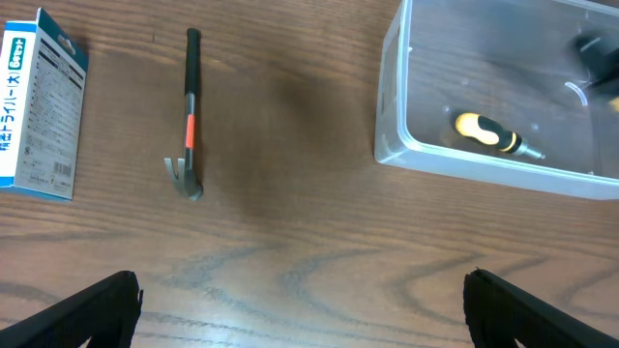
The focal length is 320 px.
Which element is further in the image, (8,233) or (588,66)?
(588,66)

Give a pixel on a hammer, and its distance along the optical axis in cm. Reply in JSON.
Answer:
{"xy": [191, 106], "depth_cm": 31.5}

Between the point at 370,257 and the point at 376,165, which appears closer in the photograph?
the point at 370,257

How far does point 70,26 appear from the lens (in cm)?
32.5

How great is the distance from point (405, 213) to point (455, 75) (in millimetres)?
185

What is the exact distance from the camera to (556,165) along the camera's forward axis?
38.3 cm

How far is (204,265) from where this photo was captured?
298 millimetres

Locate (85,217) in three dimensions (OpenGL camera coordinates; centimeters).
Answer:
(-21.1, -4.0, -29.0)

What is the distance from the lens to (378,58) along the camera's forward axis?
0.38 meters

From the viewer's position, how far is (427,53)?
0.39 m

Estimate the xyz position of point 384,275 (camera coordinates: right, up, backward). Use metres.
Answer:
(0.075, -0.105, -0.323)

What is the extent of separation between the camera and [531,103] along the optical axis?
0.40 m

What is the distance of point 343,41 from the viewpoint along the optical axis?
37.5 centimetres

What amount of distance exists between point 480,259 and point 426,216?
0.08 meters

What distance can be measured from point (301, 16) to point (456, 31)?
19.9cm

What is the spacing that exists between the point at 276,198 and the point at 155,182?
11.9 centimetres

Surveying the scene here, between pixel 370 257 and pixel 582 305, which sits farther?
pixel 582 305

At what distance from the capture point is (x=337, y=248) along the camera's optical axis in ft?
1.05

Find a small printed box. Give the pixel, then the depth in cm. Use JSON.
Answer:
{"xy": [35, 106], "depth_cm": 24.4}
